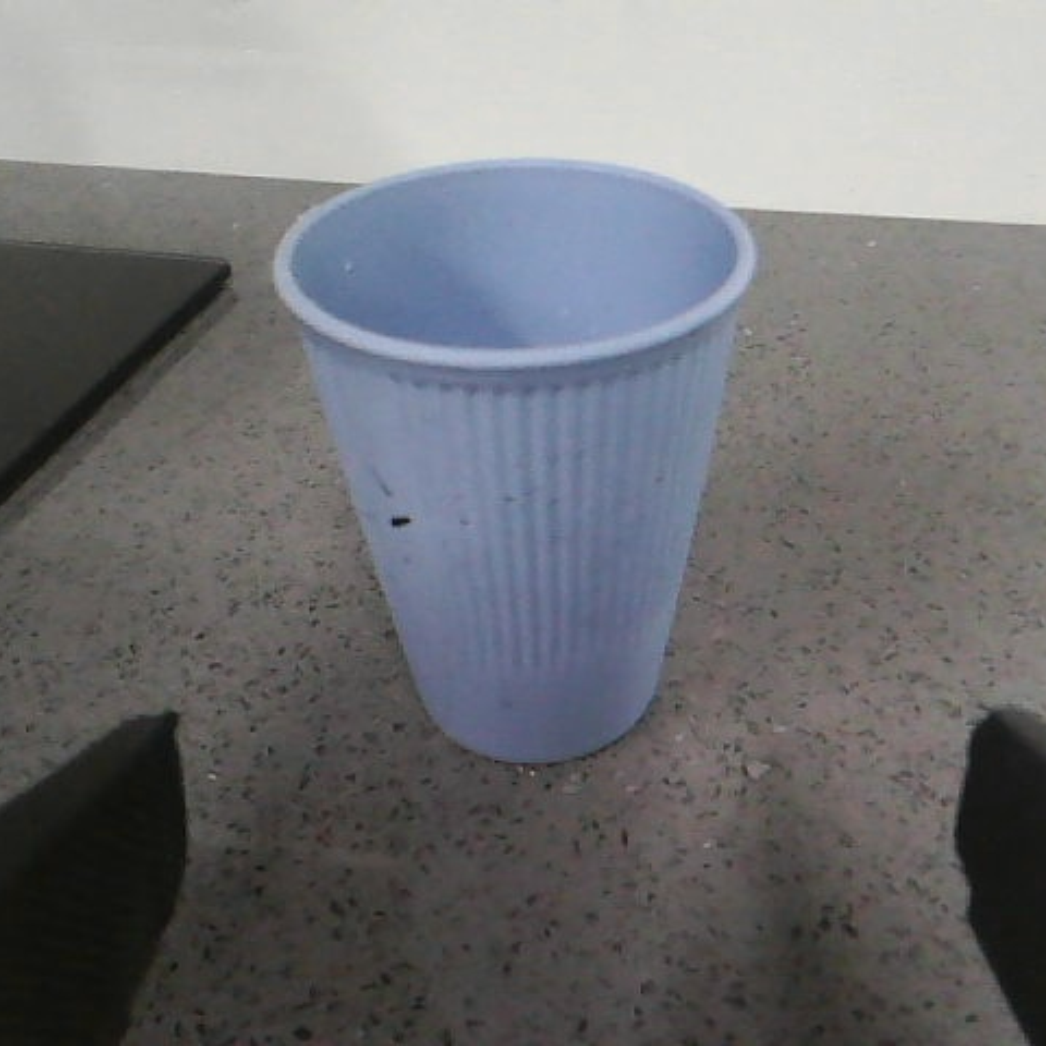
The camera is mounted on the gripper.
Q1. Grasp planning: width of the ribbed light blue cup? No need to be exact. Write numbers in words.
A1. Seven centimetres

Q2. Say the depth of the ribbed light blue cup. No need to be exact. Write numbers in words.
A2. Twenty-three centimetres

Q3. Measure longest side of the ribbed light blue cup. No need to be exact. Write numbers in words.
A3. Eleven centimetres

